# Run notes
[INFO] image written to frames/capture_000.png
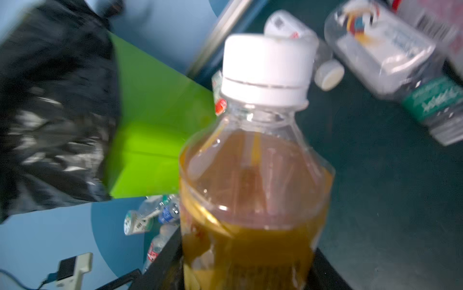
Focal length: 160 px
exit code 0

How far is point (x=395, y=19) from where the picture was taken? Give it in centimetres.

19.2 centimeters

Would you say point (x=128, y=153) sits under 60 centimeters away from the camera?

Yes

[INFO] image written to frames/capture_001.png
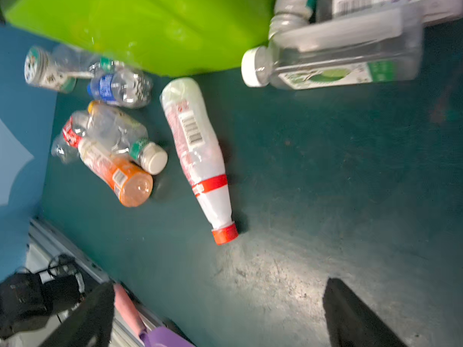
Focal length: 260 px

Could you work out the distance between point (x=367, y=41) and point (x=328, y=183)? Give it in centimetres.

13.1 centimeters

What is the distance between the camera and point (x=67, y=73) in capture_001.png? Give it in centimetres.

49.4 centimeters

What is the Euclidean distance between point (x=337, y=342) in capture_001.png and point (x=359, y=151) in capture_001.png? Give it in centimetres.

20.0 centimeters

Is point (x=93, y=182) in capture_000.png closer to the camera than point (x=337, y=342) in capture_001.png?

No

